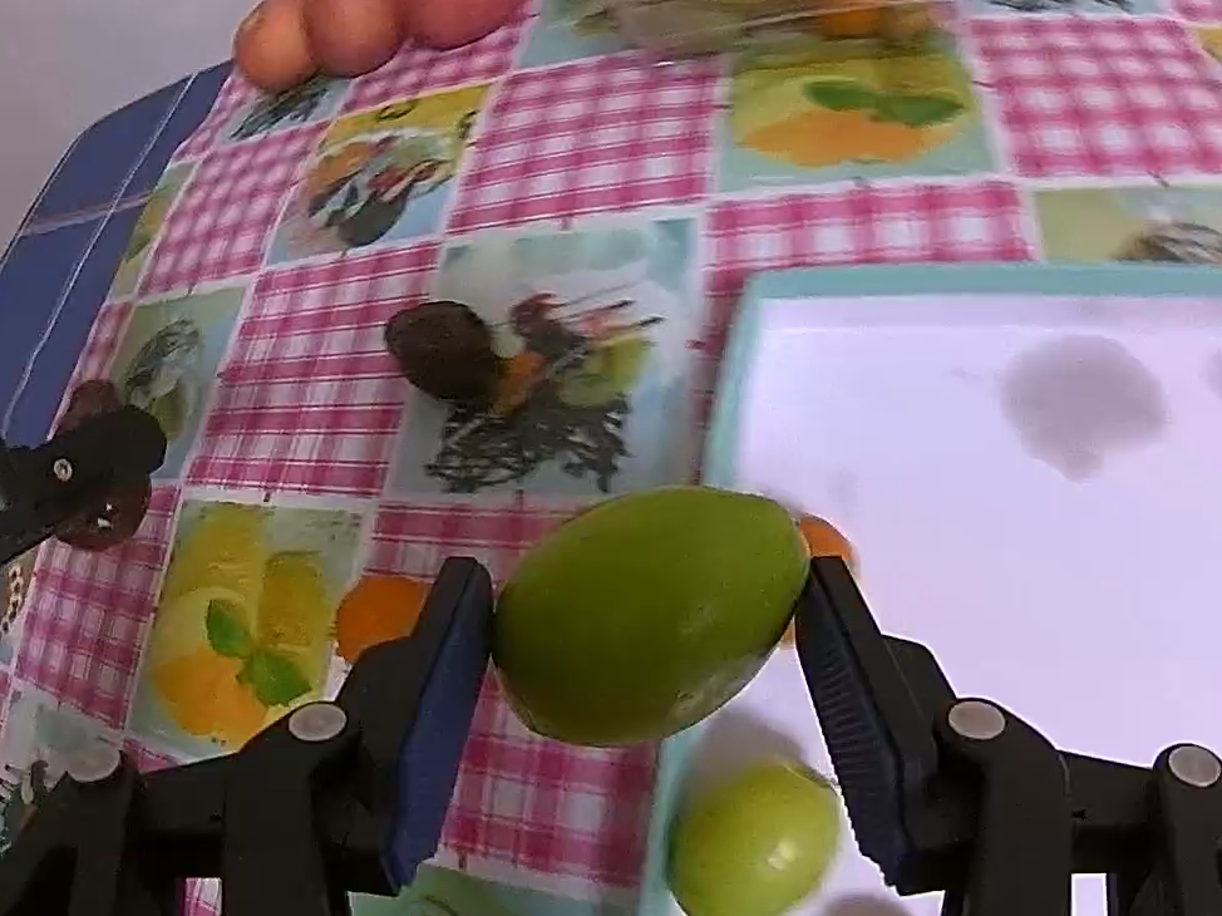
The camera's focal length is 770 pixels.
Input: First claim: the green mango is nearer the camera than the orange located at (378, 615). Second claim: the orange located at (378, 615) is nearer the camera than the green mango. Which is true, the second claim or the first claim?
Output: The first claim.
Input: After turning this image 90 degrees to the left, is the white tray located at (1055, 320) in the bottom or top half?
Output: Top.
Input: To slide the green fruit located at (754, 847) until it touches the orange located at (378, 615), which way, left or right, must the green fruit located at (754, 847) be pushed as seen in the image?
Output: Left.
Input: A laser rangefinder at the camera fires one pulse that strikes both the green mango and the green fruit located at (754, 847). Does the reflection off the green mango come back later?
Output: No.
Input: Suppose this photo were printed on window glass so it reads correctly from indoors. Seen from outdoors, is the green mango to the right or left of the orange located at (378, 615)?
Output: Left.
